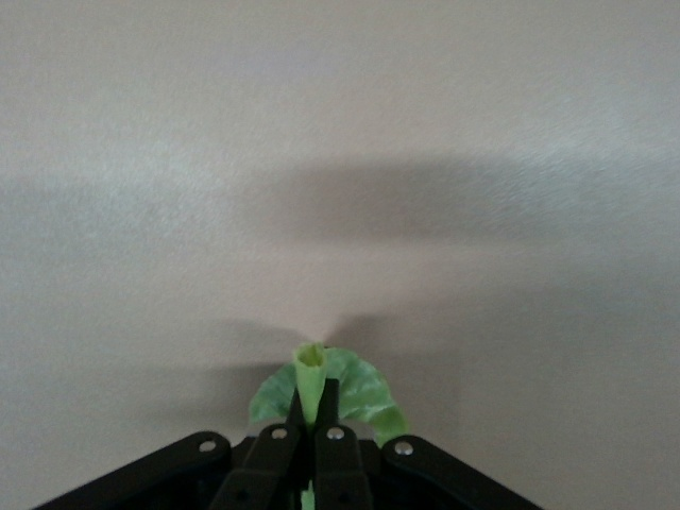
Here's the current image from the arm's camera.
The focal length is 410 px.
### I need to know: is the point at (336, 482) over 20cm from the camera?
No

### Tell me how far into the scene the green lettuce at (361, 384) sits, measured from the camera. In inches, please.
6in

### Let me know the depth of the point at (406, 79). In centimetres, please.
15cm

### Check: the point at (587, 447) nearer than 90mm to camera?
No

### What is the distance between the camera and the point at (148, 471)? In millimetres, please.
103mm

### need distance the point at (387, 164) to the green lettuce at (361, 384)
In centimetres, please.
8cm

